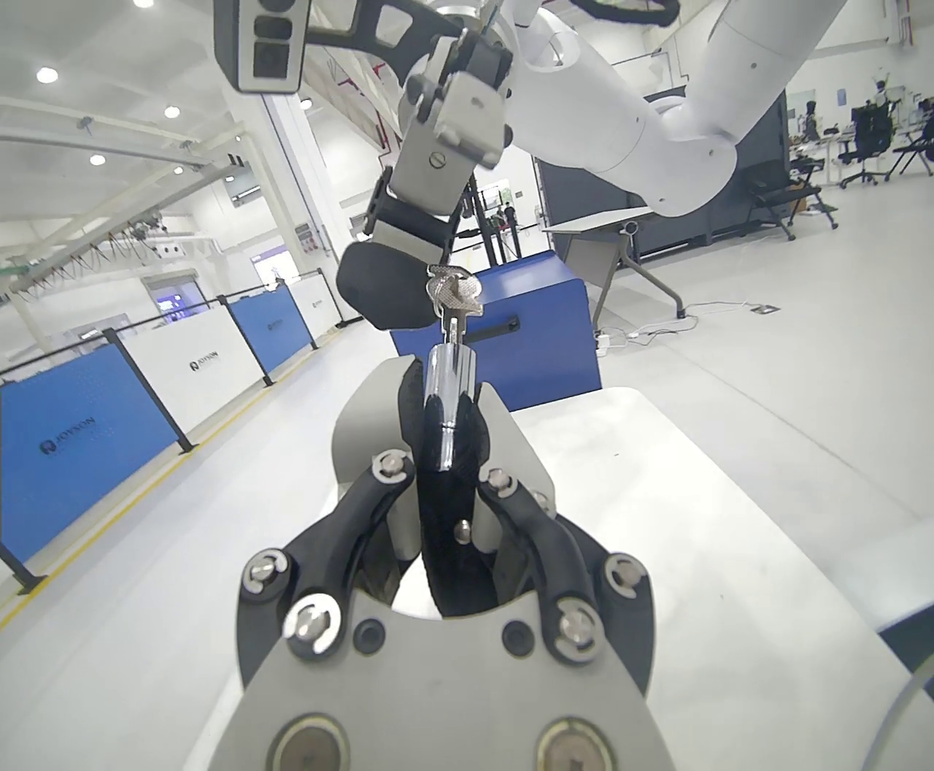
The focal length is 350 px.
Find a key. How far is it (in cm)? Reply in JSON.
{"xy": [457, 300], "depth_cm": 14.3}
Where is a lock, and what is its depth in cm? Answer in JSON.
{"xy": [448, 379], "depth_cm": 12.8}
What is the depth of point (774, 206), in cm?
316.9
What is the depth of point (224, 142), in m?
4.587
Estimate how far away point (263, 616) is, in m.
0.063
